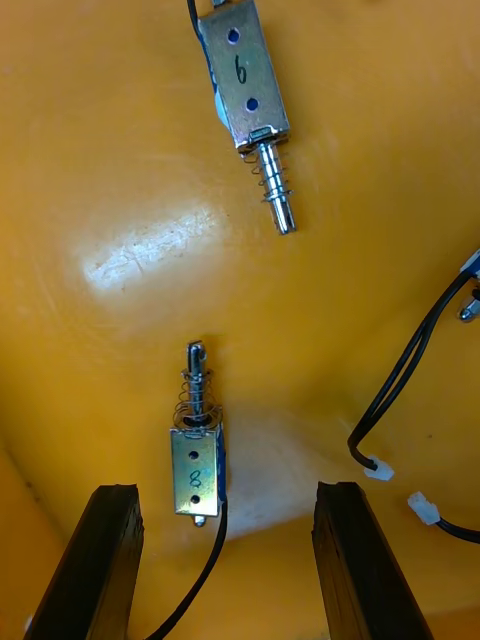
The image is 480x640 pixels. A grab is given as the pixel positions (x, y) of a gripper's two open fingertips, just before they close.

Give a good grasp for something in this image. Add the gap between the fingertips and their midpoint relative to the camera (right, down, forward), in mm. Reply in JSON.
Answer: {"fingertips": [[143, 418], [259, 418]], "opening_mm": 37, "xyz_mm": [-9, 34, 122]}

